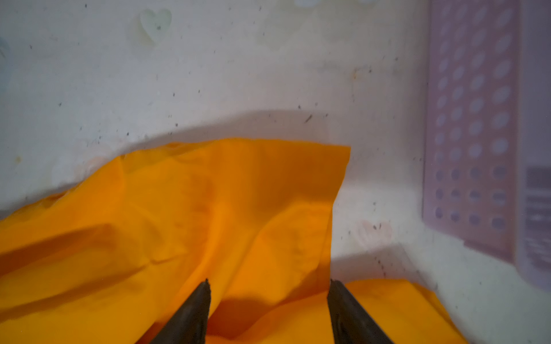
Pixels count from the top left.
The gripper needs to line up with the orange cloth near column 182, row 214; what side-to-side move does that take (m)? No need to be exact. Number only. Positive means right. -0.07
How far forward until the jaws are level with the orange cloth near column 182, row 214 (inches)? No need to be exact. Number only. 3
